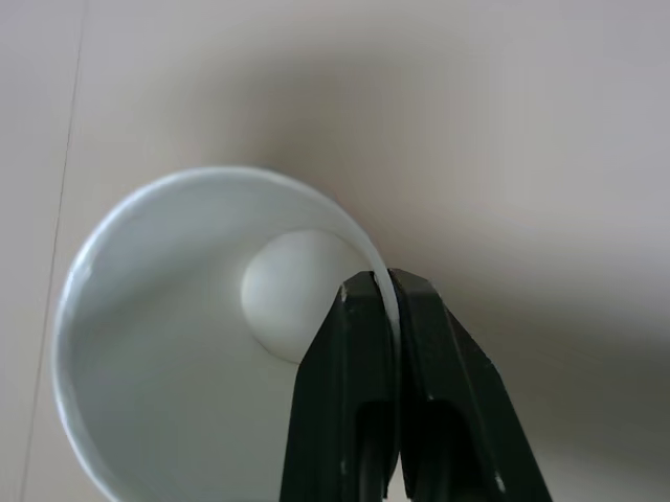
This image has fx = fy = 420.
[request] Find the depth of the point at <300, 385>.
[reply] Maybe 64 millimeters.
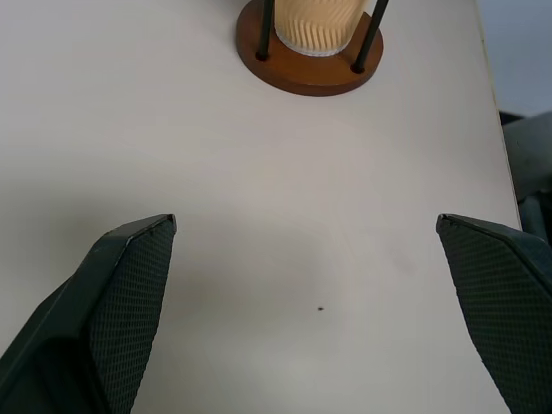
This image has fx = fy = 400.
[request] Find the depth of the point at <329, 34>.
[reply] Maybe 245 millimeters.
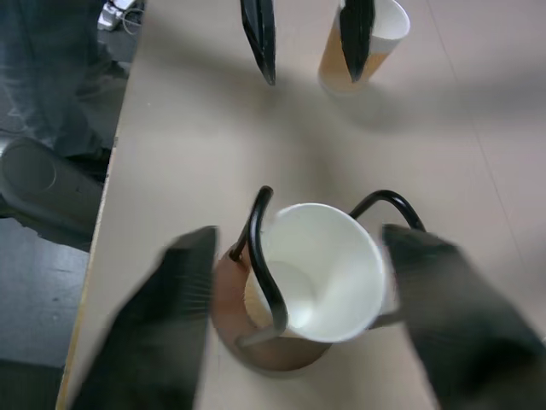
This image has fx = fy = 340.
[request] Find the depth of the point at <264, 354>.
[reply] Maybe 234 millimeters.
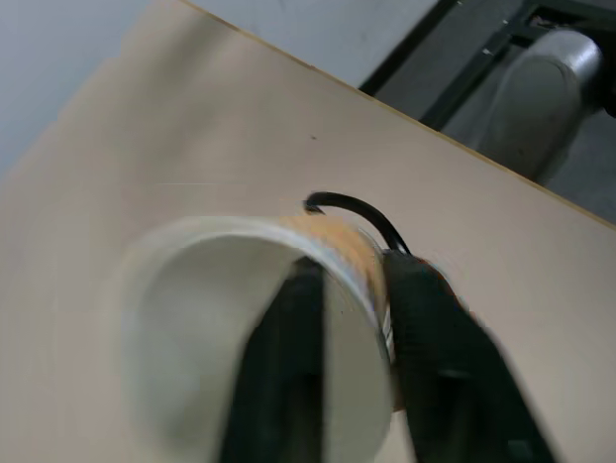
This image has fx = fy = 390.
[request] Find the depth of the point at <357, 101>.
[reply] Maybe 322 millimeters.
